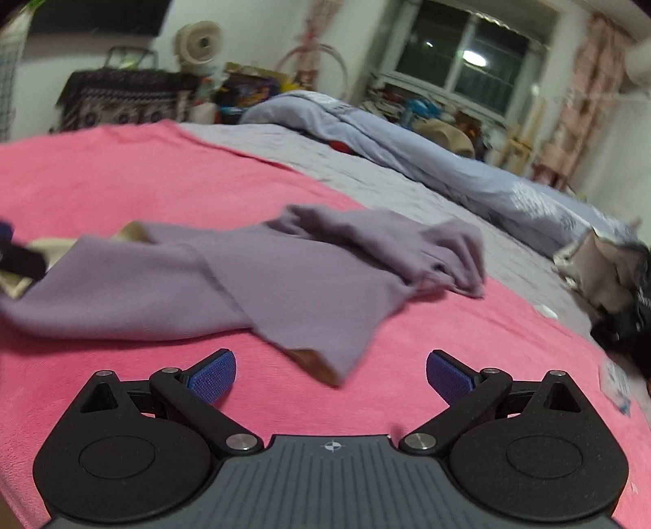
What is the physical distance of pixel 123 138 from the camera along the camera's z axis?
1.411 ft

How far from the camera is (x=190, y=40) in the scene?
3.329ft

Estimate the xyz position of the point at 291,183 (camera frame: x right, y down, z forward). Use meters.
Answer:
(-0.071, -0.172, 0.505)

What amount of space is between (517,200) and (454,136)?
36.36 inches

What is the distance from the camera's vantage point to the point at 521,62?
6.703 ft

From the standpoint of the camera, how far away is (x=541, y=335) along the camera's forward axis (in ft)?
1.24

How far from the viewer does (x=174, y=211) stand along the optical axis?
0.29 m

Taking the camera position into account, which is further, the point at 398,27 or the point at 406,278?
the point at 398,27

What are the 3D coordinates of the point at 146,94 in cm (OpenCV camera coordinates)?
(-93.4, -94.6, 109.9)

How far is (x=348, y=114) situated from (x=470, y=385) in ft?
3.64

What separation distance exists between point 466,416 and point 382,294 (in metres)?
0.20

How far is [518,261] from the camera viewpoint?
68.8 centimetres

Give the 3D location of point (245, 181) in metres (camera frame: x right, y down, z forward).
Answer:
(-0.133, -0.156, 0.436)

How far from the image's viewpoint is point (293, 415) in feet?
0.49

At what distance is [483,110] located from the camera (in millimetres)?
2401

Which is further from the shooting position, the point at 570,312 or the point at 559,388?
the point at 570,312

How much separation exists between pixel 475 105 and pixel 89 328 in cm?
330.7

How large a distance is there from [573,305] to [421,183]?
63.5cm

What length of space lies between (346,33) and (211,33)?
4.651 ft

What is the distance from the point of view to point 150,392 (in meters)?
0.08

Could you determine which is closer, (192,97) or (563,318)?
(563,318)

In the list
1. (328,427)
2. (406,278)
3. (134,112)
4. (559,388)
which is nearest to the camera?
(559,388)

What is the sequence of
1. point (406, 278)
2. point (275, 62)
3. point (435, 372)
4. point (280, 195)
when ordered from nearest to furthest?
1. point (435, 372)
2. point (406, 278)
3. point (280, 195)
4. point (275, 62)
